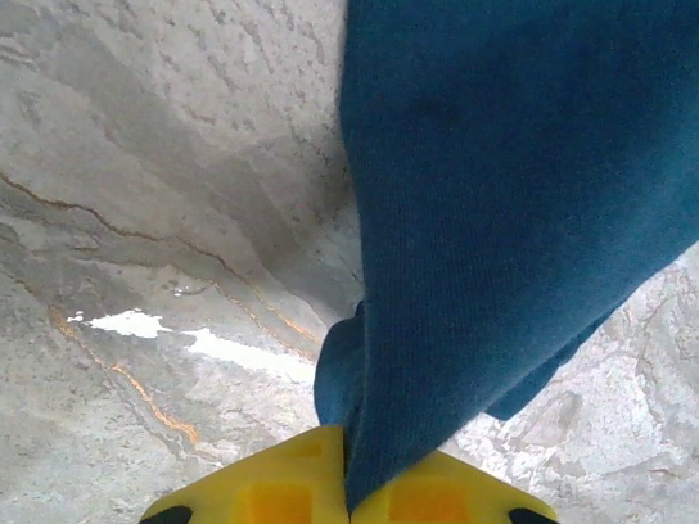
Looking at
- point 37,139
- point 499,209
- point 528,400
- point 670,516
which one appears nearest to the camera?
point 37,139

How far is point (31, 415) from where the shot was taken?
11.3cm

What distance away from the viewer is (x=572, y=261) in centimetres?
12.6

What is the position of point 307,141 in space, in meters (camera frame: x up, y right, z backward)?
(0.029, -0.010, -0.120)

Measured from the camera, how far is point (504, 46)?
5.18 inches

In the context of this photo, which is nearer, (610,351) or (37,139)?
(37,139)

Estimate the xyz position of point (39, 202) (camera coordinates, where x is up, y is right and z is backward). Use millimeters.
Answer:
(12, -62, -99)

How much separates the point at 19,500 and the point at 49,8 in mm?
111

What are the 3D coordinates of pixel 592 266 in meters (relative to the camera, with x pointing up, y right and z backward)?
(-0.001, 0.064, -0.133)

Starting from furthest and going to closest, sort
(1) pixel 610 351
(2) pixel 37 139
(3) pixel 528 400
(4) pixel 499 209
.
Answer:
(1) pixel 610 351, (3) pixel 528 400, (4) pixel 499 209, (2) pixel 37 139

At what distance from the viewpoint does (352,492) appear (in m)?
0.07

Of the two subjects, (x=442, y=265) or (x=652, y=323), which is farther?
(x=652, y=323)

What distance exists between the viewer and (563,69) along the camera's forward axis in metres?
0.14

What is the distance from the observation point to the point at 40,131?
0.10 meters

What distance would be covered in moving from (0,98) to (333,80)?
6.7 cm

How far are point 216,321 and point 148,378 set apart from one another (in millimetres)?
22

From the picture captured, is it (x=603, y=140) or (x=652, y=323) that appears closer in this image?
(x=603, y=140)

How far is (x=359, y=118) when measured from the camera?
12.2 centimetres

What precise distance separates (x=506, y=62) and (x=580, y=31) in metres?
0.02

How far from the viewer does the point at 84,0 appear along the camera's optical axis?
0.09m

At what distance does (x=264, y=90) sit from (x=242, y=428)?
0.299ft

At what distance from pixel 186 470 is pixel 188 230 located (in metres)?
0.07

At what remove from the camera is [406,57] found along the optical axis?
12.2 cm
